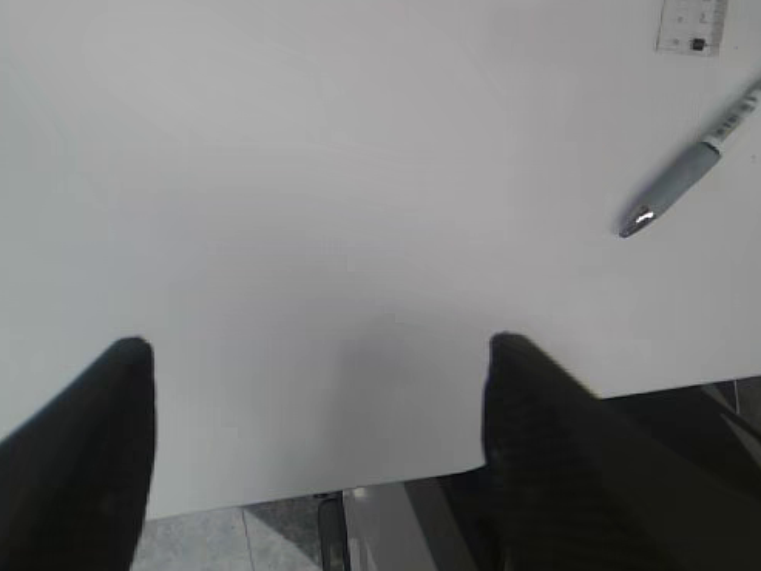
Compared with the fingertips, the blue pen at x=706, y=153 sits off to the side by 18 cm to the right.
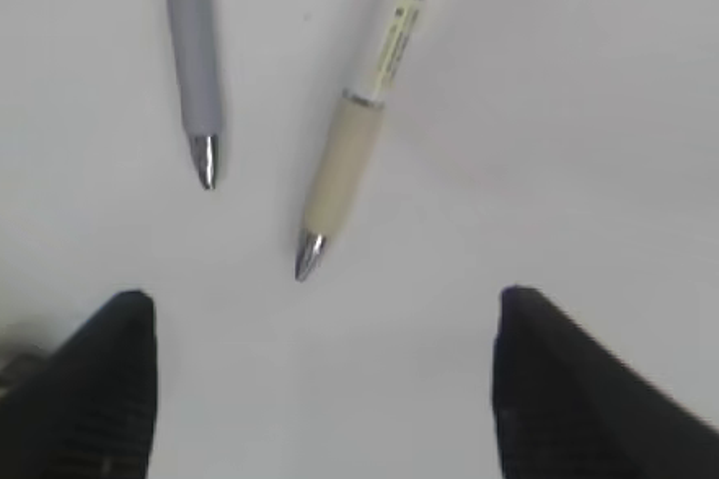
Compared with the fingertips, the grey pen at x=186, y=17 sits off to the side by 4 cm to the left.
